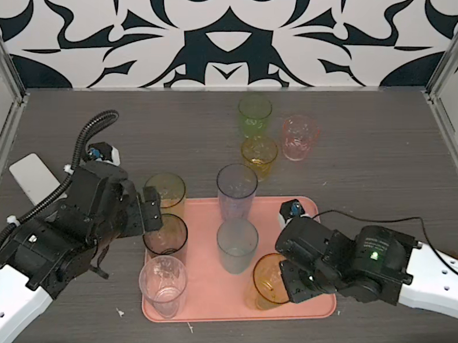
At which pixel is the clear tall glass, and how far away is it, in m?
(163, 278), 0.828 m
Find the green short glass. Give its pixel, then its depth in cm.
(255, 109), 107.7 cm
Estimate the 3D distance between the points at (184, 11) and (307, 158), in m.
0.48
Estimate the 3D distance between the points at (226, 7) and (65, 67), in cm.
48.2
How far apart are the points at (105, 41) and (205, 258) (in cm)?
61.9
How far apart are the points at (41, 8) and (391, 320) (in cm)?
104.1
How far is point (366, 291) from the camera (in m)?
0.51
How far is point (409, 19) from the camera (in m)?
1.12
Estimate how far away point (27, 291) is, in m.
0.46
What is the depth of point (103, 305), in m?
0.87
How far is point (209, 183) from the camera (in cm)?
87.7
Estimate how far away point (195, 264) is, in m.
0.92
